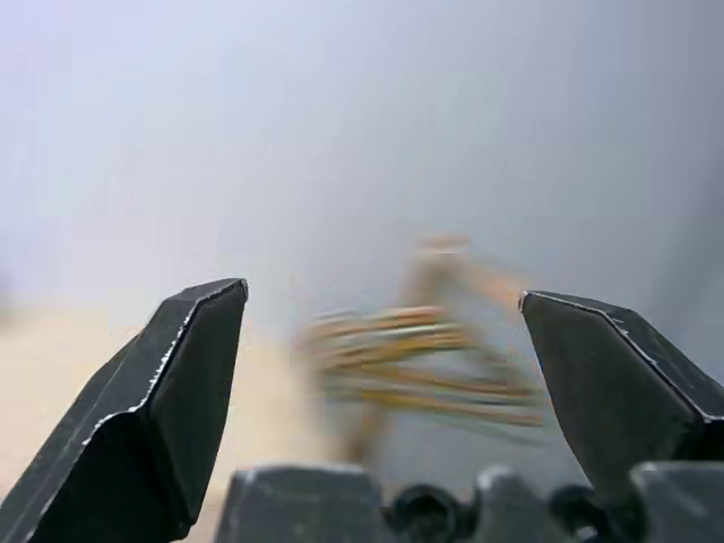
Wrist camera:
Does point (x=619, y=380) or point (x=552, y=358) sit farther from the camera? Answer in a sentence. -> Point (x=552, y=358) is farther.
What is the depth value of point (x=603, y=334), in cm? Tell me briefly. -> Looks like 7.6cm.
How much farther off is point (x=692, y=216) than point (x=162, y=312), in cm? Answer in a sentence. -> I'd say 74.3cm.
